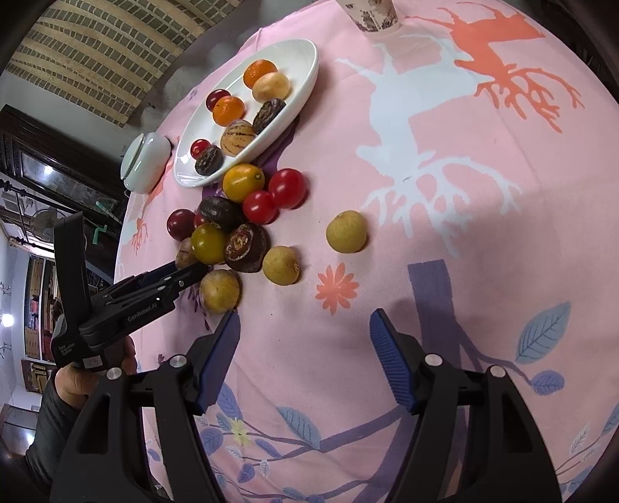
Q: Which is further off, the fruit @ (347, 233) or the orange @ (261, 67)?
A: The orange.
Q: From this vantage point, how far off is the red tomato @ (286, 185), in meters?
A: Roughly 0.176 m.
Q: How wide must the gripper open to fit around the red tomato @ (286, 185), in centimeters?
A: Roughly 2.9 cm.
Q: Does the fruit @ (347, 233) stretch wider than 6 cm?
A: Nope.
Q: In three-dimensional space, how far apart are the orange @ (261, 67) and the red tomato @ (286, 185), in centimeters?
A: Roughly 19.6 cm.
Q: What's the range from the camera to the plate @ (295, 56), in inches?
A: Roughly 9.4 in.
